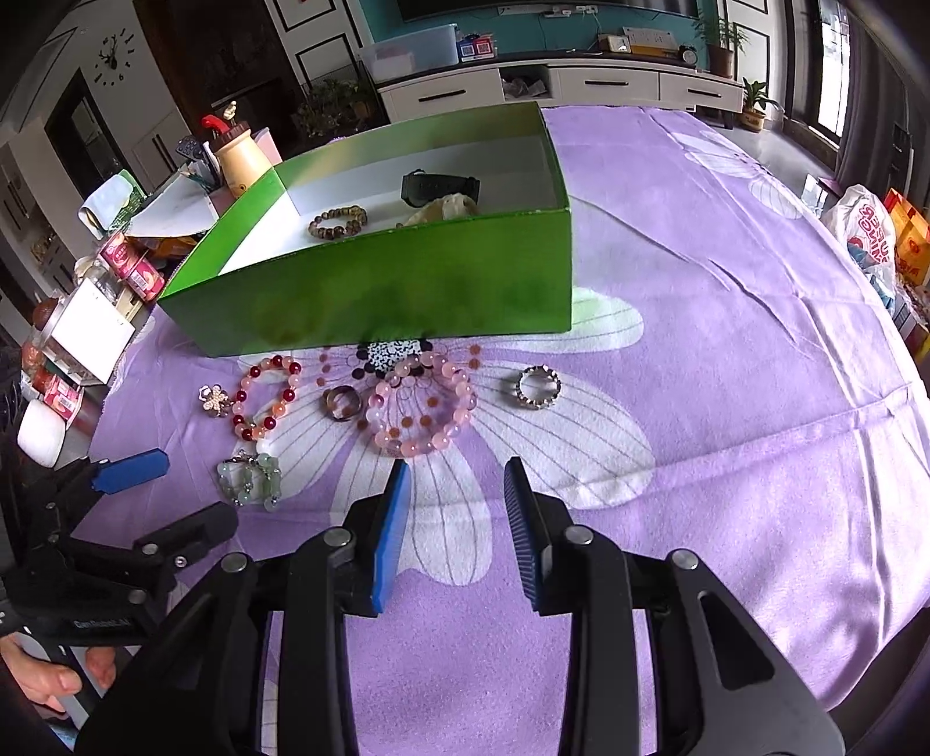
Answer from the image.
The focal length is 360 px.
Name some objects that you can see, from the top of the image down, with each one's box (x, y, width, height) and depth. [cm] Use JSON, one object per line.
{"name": "potted plant", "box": [296, 78, 81, 68], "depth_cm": 142.8}
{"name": "green box", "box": [159, 102, 412, 254], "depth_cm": 16.7}
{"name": "black wristband", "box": [401, 169, 79, 39], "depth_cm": 23.6}
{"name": "brown bead bracelet", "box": [308, 205, 60, 35], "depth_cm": 29.0}
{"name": "pink bead bracelet", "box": [366, 351, 111, 107], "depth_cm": 17.8}
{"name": "red bead bracelet", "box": [231, 355, 71, 86], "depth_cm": 18.8}
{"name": "gold flower charm", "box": [199, 385, 33, 32], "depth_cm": 20.2}
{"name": "brown ring", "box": [322, 385, 41, 37], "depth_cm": 18.9}
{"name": "green stone bracelet", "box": [217, 449, 64, 63], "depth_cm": 17.4}

